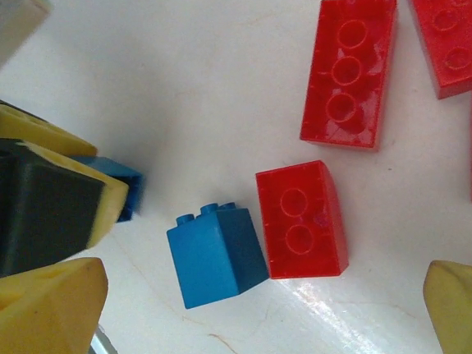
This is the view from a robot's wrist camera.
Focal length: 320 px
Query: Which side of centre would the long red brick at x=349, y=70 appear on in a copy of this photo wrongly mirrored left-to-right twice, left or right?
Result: Right.
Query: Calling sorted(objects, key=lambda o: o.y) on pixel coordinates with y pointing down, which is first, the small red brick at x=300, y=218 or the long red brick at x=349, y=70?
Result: The long red brick.
